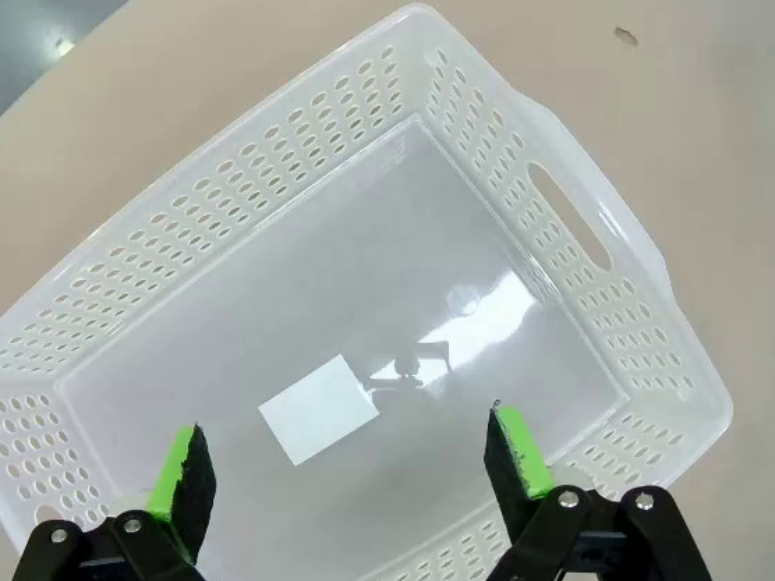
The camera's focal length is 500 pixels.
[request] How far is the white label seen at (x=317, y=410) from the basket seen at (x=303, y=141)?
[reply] 12.9 centimeters.
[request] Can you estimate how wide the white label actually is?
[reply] 3.5 centimeters.
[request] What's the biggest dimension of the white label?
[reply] 5.1 centimeters.
